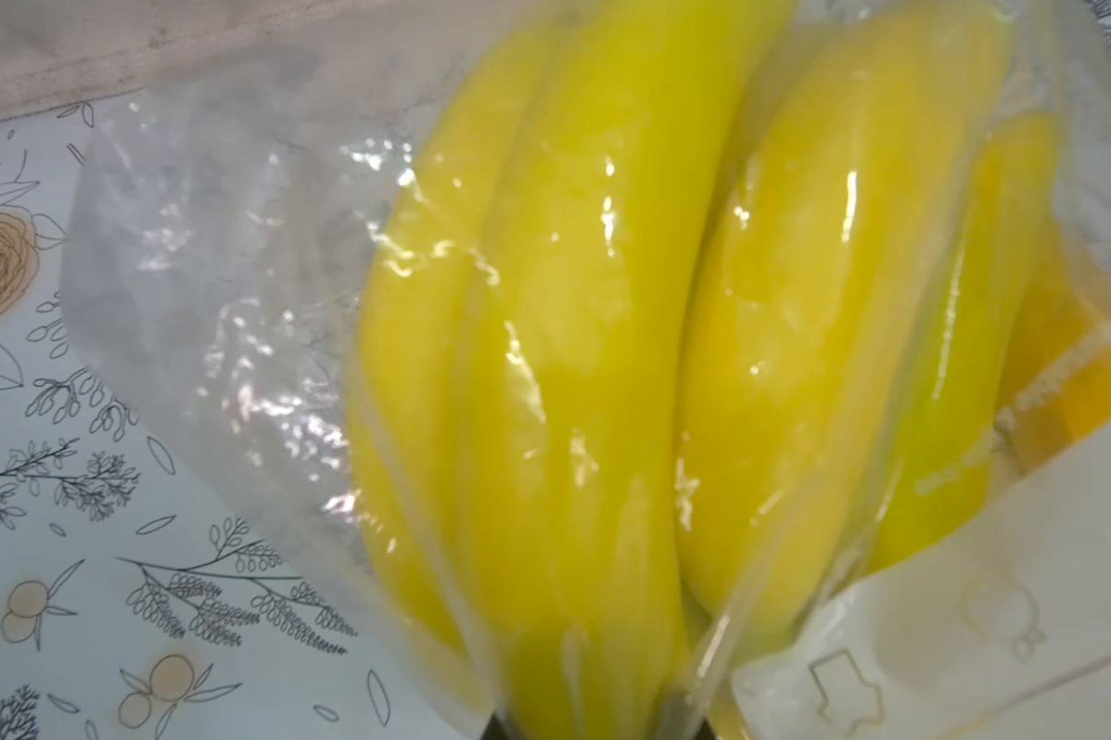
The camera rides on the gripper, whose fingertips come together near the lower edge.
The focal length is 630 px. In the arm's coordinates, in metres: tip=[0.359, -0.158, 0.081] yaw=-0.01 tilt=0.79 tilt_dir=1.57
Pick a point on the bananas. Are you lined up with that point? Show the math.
Bananas: at (603, 299)
Going straight down, the gripper lands at: (589, 668)
Error right in the picture ~ 0.003 m
Error up in the picture ~ 0.049 m
Picture right, in the arm's axes = (cos(yaw), sin(yaw)) = (cos(-0.01), sin(-0.01)) = (1.000, -0.010)
Picture up, in the arm's axes = (-sin(yaw), cos(yaw)) = (0.010, 1.000)
Move = error right * picture right + error up * picture up = 0.003 * (1.000, -0.010) + 0.049 * (0.010, 1.000) = (0.003, 0.049) m
New position = tip + move = (0.359, -0.158) + (0.003, 0.049) = (0.362, -0.109) m
Distance to move = sqrt(0.003**2 + 0.049**2) = 0.049 m
Lined up (within 0.02 m)? 0.049 >= 0.02, so no
